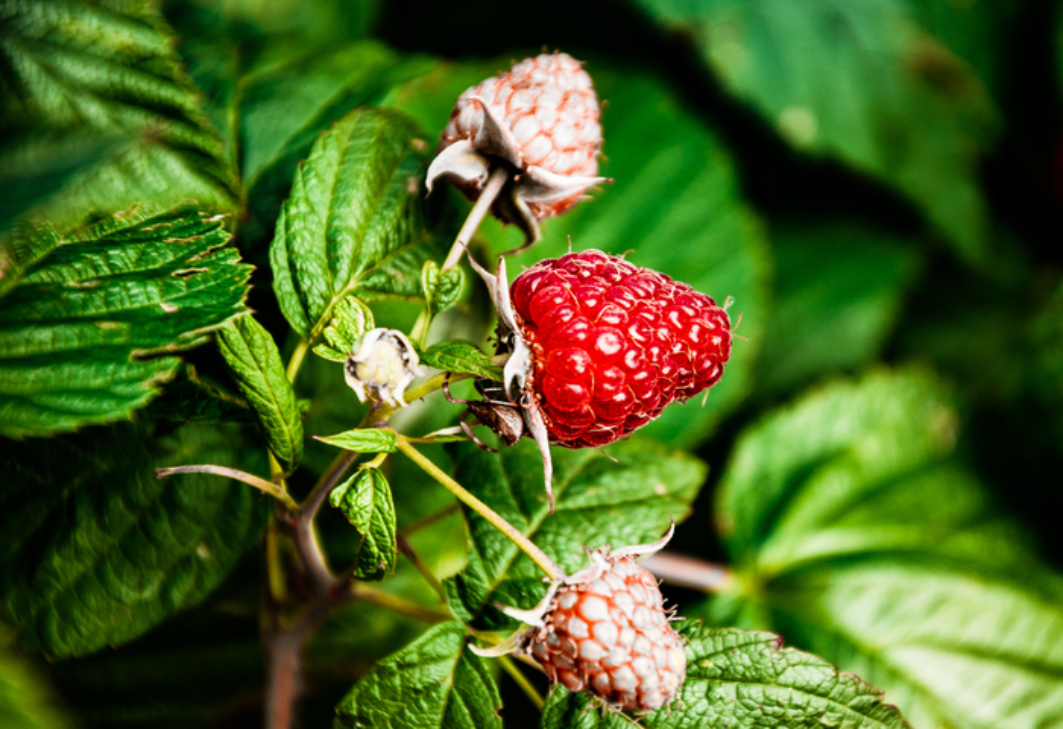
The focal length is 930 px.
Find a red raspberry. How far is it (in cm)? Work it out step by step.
Pixel: (614, 343)
Endpoints: (521, 333), (729, 356)
Size in pixels = sqrt((729 - 521)**2 + (356 - 333)**2) = 209 px
True size ~ 2.1 cm
Distance = focal length * true size / size in pixels = 930 * 2.1 / 209 = 9.3 cm
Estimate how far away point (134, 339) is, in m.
0.09
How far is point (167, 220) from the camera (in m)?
0.10
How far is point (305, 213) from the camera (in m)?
0.10
